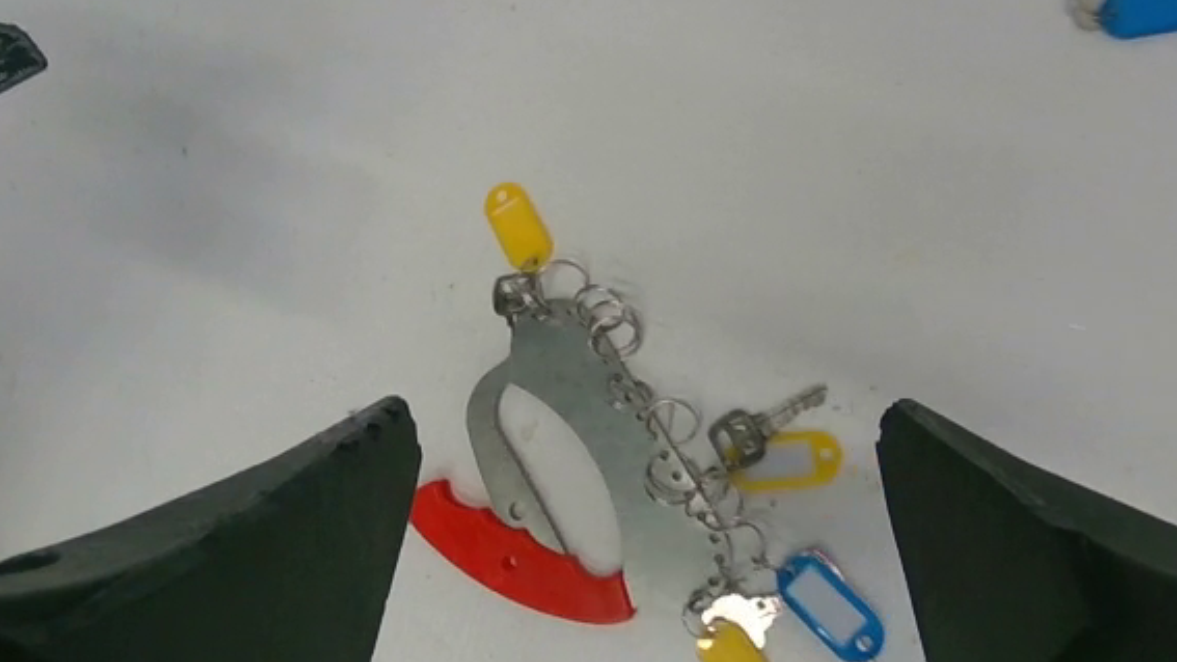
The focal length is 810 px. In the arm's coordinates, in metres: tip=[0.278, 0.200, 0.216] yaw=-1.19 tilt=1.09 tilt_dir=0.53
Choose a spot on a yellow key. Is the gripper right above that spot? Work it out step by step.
Yellow key: pixel (804, 459)
Going straight down, the gripper lands at: (783, 451)
Gap right in the picture: about 0.008 m
Gap up in the picture: about -0.003 m
Picture right, in the arm's axes = (cos(yaw), sin(yaw)) = (cos(-1.19), sin(-1.19)) = (0.372, -0.928)
Picture up, in the arm's axes = (-sin(yaw), cos(yaw)) = (0.928, 0.372)
Move = gap right * picture right + gap up * picture up = 0.008 * (0.372, -0.928) + (-0.003) * (0.928, 0.372) = (0.000, -0.009) m
New position = tip + move = (0.278, 0.200) + (0.000, -0.009) = (0.278, 0.191) m
Distance to move = sqrt(0.000^2 + (-0.009)^2) = 0.009 m
Lined up (within 0.02 m)? 0.009 < 0.02, so yes
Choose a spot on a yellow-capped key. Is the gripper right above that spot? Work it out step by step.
Yellow-capped key: pixel (513, 216)
Going straight down, the gripper lands at: (783, 451)
Gap right in the picture: about -0.126 m
Gap up in the picture: about 0.112 m
Picture right, in the arm's axes = (cos(yaw), sin(yaw)) = (cos(-1.19), sin(-1.19)) = (0.372, -0.928)
Picture up, in the arm's axes = (-sin(yaw), cos(yaw)) = (0.928, 0.372)
Move = gap right * picture right + gap up * picture up = -0.126 * (0.372, -0.928) + 0.112 * (0.928, 0.372) = (0.057, 0.159) m
New position = tip + move = (0.278, 0.200) + (0.057, 0.159) = (0.335, 0.359) m
Distance to move = sqrt(0.057^2 + 0.159^2) = 0.169 m
Lined up (within 0.02 m)? 0.169 >= 0.02, so no
